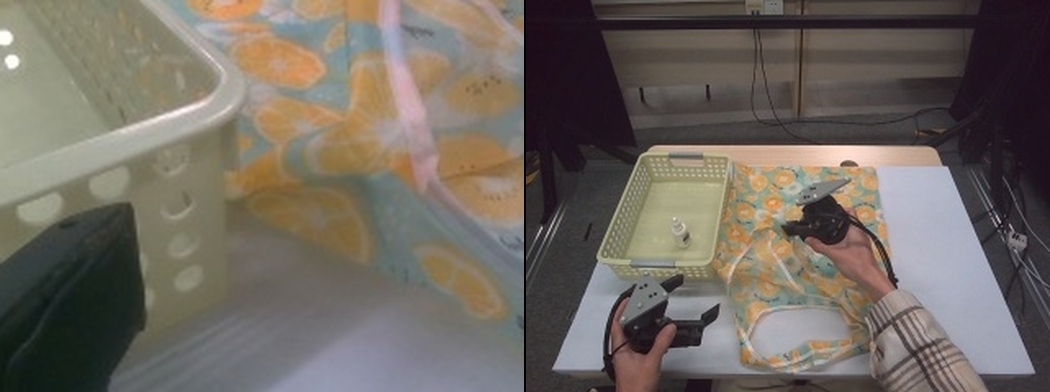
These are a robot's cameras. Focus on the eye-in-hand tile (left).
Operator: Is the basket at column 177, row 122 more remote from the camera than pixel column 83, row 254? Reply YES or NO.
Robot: YES.
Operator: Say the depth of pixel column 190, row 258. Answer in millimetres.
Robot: 168 millimetres.
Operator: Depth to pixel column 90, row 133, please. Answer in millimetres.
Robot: 262 millimetres.
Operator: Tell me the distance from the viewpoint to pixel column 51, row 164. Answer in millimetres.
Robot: 119 millimetres.
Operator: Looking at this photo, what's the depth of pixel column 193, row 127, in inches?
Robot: 5.0 inches.
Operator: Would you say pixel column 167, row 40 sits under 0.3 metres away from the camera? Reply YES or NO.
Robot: YES.
